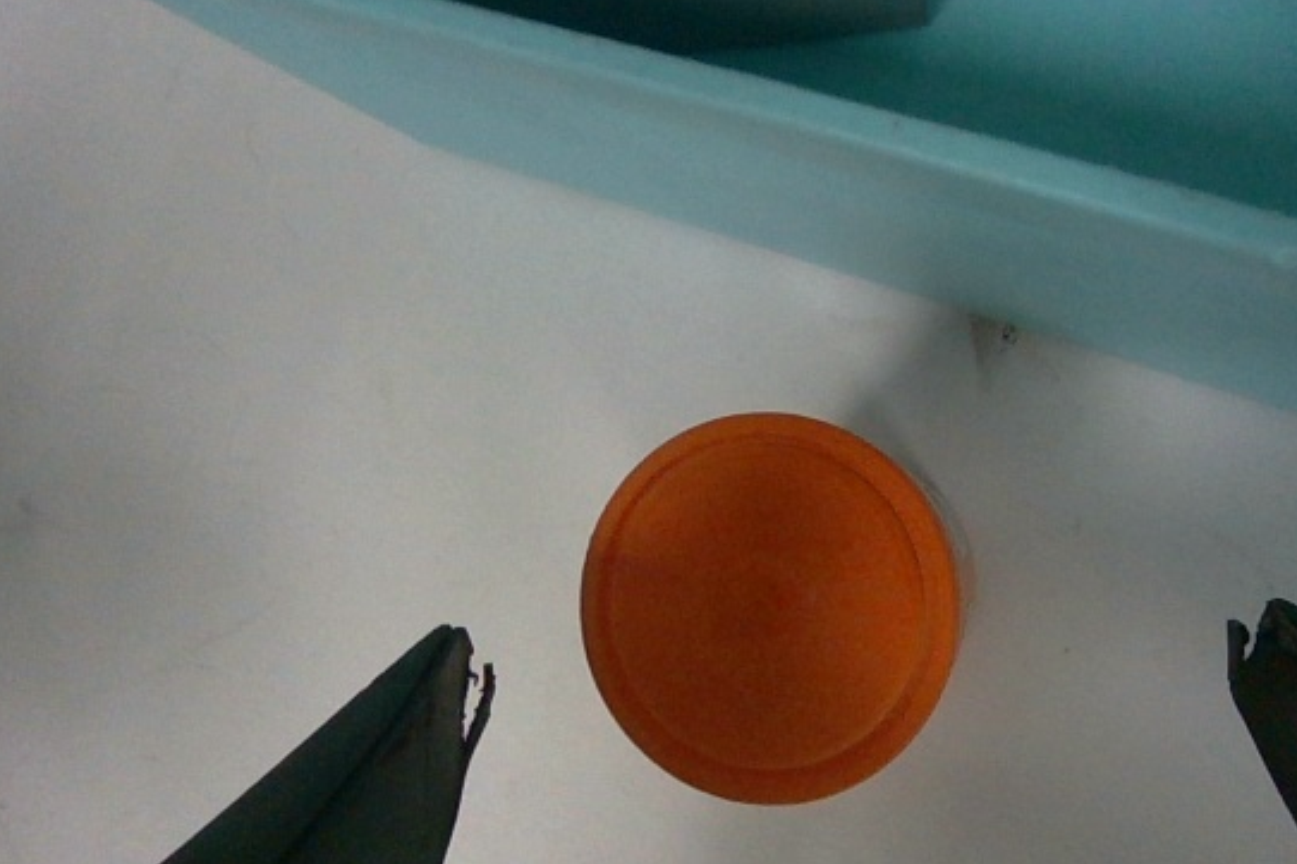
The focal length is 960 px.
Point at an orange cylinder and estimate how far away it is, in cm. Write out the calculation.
Location: (769, 606)
Edges: (608, 501), (929, 715)
Span in the image = sqrt((929 - 608)**2 + (715 - 501)**2) = 386 px
Actual span ~ 4.6 cm
Distance = focal length * actual span / span in the image = 960 * 4.6 / 386 = 11.4 cm
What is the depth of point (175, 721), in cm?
22.2
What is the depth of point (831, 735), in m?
0.109
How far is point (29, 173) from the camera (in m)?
0.259
